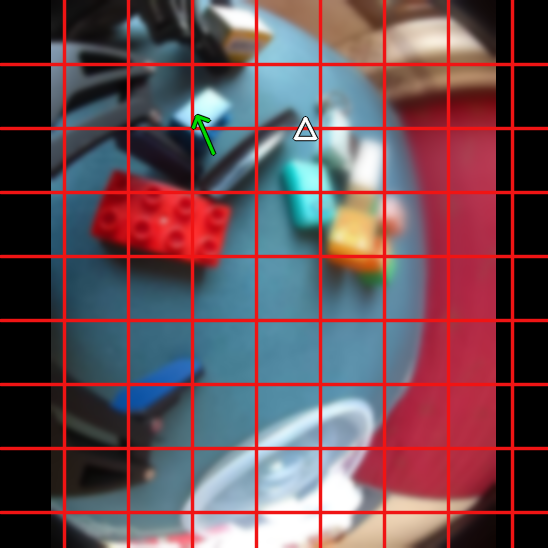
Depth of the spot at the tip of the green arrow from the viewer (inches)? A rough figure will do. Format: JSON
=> {"value_in": 3}
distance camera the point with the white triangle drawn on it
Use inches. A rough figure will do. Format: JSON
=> {"value_in": 6}
